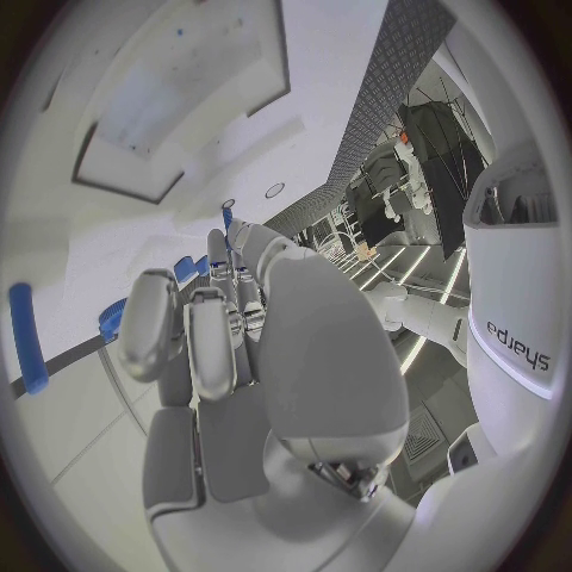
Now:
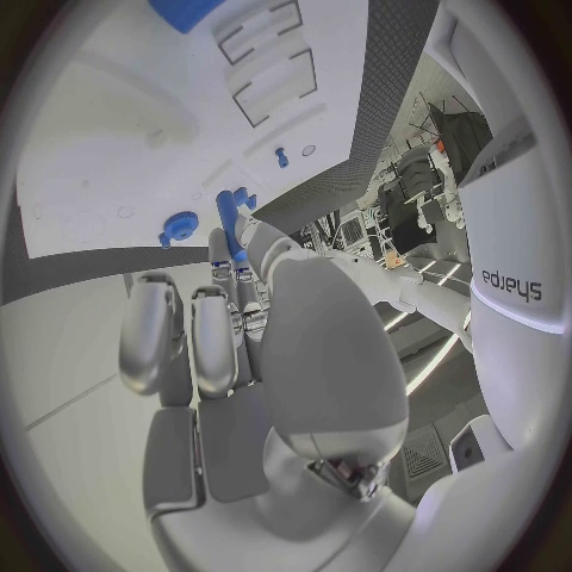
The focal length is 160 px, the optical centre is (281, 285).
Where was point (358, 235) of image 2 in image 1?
[328, 233]
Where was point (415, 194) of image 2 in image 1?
[383, 189]
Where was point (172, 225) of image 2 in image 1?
[109, 323]
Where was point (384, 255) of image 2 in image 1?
[355, 249]
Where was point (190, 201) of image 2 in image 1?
[121, 294]
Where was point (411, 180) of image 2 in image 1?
[378, 176]
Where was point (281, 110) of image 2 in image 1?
[221, 145]
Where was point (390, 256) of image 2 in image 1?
[361, 249]
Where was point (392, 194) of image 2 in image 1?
[359, 191]
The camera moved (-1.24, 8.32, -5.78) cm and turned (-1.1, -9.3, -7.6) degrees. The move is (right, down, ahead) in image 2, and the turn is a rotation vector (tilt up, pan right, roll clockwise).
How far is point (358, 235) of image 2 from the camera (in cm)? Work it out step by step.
Same point in image 1: (328, 233)
Lens distortion: too large to triangulate
Depth by eye ≈ 249.2 cm
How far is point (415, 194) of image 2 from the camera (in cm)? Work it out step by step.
Same point in image 1: (383, 189)
Lens distortion: too large to triangulate
Depth by eye ≈ 126.4 cm
